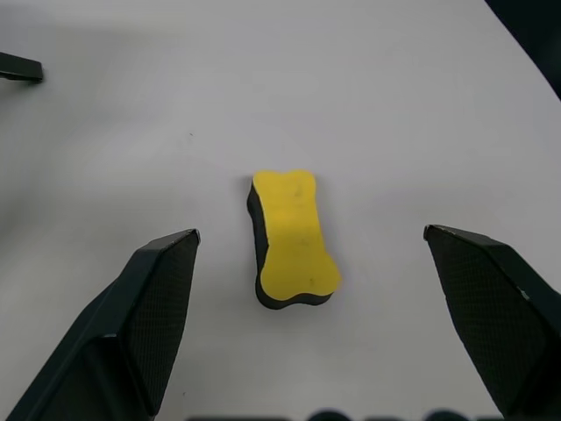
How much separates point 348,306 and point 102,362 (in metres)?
0.139

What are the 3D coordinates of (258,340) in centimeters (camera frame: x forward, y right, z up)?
(16.2, -0.8, -6.1)

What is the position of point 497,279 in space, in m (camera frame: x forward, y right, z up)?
(0.071, 0.046, -0.014)

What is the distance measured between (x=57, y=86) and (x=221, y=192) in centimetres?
13.2

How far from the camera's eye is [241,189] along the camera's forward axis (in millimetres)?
209

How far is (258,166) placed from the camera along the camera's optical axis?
21.9cm

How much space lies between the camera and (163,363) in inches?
2.92

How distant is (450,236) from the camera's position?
3.52 inches

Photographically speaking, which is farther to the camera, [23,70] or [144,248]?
[23,70]

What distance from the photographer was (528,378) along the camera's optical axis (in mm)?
64

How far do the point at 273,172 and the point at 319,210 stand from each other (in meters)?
0.037

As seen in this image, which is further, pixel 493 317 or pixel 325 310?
pixel 325 310

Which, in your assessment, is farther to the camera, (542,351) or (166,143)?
(166,143)

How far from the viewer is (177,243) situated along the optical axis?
0.283 ft

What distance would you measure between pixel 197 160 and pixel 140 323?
0.161m

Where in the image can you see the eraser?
(291,238)

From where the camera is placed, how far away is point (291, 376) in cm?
15.7

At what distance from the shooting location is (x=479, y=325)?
0.078 meters
